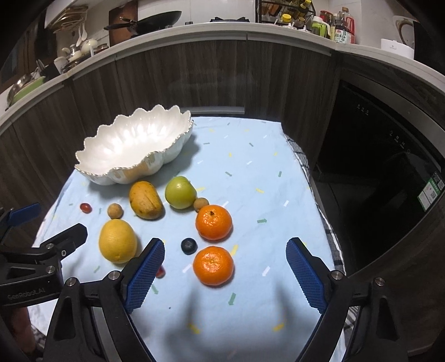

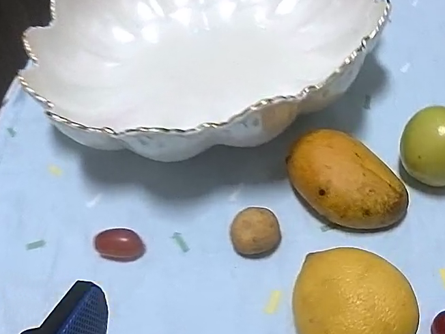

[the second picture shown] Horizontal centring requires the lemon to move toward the left.
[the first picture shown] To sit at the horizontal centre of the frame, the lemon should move right.
